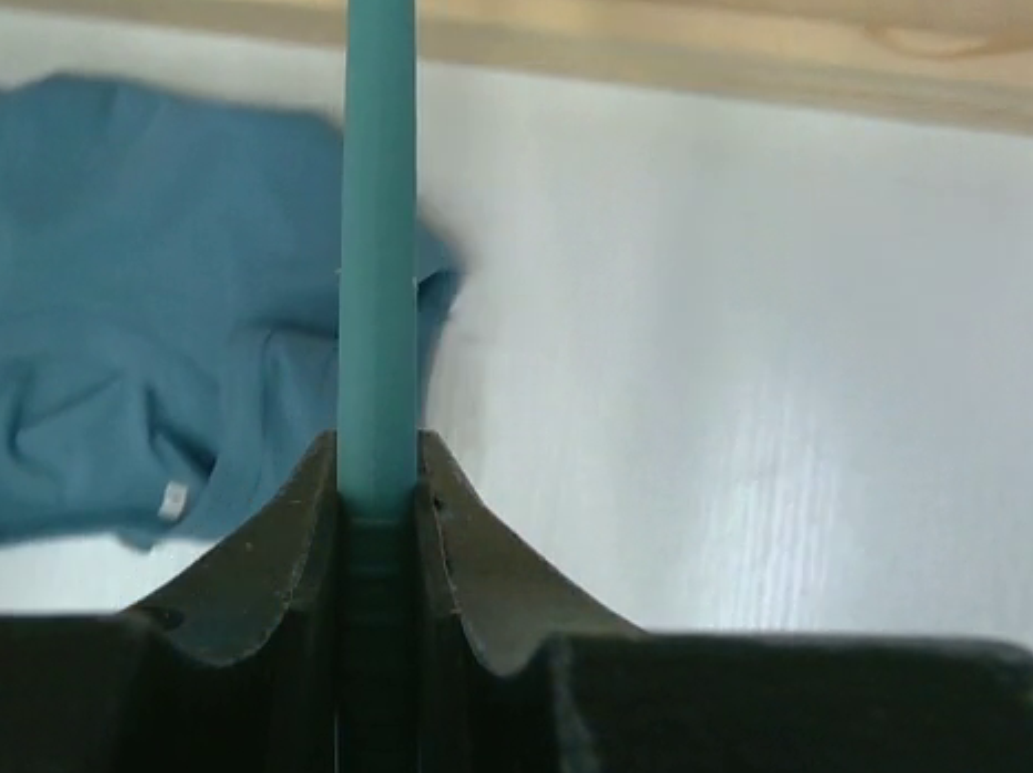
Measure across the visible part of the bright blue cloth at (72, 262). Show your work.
Physical span ≈ 21.9 cm
Edges: (59, 77), (91, 530)
Span in the image = sqrt((91 - 59)^2 + (530 - 77)^2) = 454 px
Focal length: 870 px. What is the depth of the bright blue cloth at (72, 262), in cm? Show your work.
Depth = focal length * physical span / span in the image = 870 * 21.9 / 454 = 42.0 cm
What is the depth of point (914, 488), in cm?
34.4
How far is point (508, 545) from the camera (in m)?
0.092
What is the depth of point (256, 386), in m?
0.355
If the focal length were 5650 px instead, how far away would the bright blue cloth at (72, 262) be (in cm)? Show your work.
Depth = focal length * physical span / span in the image = 5650 * 21.9 / 454 = 272.5 cm
